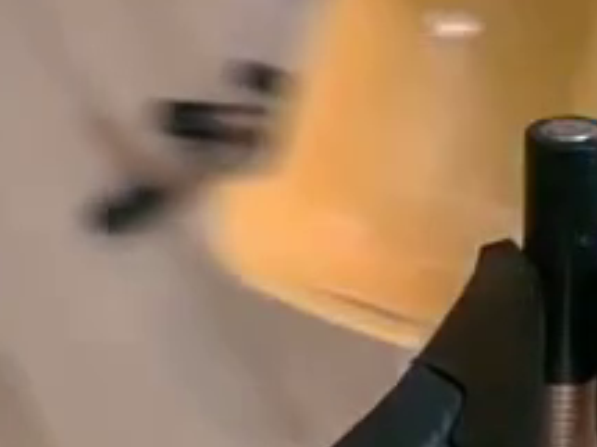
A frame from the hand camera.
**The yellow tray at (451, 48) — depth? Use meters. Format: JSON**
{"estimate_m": 0.296}

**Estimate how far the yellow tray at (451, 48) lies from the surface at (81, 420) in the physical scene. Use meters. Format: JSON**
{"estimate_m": 0.192}

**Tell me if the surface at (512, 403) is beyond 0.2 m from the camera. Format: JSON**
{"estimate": false}

